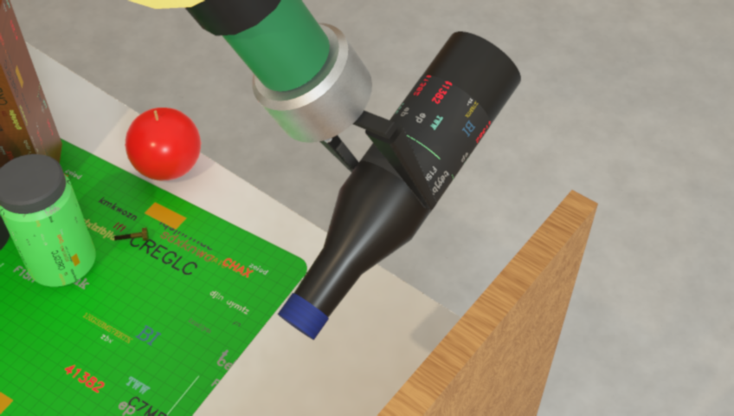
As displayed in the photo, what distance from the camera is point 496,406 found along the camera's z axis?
66.8 cm

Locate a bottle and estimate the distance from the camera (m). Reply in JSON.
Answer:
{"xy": [383, 195], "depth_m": 0.601}

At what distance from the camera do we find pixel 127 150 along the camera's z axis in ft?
2.832

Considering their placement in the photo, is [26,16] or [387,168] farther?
[26,16]

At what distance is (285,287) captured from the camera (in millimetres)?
813

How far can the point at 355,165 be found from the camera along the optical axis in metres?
0.642

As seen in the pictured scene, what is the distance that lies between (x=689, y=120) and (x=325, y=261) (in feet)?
4.589

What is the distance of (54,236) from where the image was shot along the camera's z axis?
2.496 feet

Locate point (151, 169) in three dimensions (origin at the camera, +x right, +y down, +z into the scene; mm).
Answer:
(-201, -36, 857)

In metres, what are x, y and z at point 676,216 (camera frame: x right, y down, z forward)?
(0.558, 0.015, 1.662)

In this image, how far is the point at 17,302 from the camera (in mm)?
803

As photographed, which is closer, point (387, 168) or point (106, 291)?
point (387, 168)

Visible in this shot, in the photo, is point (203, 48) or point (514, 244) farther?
point (203, 48)

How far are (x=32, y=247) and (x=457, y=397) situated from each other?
40.0 cm

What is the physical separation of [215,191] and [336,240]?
0.309 metres

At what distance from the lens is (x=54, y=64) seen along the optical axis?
1.006 m

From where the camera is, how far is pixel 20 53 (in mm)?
809

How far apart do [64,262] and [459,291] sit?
87.9cm
